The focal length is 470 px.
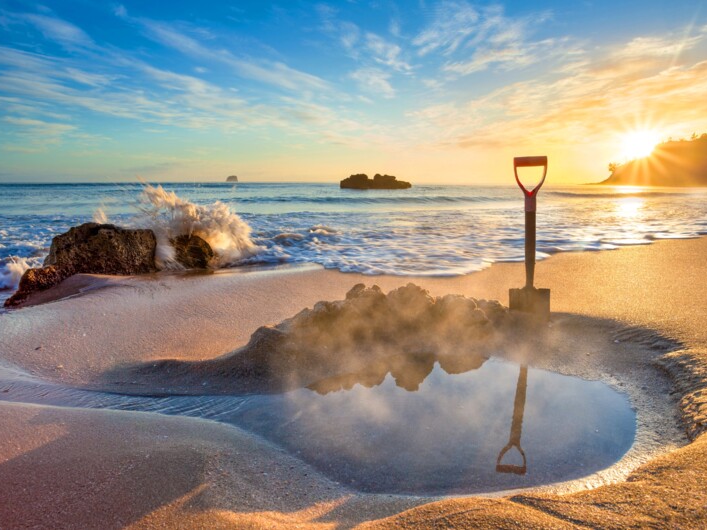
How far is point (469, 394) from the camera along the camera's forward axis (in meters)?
2.35

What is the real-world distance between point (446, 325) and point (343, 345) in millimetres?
740

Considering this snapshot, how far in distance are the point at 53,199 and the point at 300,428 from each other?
2769cm

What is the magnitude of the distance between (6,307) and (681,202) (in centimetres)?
2215

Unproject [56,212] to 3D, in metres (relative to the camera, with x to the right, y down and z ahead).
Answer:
(-9.96, -1.77, 16.38)

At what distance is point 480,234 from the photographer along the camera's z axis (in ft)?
32.0

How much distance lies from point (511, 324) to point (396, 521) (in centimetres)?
224

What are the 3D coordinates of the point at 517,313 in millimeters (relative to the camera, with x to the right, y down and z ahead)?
(1222, 361, 3399)

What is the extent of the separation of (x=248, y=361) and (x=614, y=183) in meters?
75.7

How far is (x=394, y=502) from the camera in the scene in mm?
1540

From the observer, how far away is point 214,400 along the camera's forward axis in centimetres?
246

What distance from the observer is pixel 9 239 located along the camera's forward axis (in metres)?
9.46

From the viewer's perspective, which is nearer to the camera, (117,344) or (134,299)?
(117,344)

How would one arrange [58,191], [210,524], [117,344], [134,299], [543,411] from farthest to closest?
1. [58,191]
2. [134,299]
3. [117,344]
4. [543,411]
5. [210,524]

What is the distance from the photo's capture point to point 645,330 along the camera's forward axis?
3.08 m

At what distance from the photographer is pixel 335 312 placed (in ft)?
10.1

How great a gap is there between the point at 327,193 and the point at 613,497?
32.5 meters

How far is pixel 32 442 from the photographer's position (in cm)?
199

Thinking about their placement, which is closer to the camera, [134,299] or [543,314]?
[543,314]

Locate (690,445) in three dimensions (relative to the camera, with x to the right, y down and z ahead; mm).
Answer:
(1232, 660, 1632)

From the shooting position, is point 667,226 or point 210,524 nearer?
point 210,524

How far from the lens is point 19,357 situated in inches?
125

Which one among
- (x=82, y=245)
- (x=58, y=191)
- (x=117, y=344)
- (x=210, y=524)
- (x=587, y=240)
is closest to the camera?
(x=210, y=524)
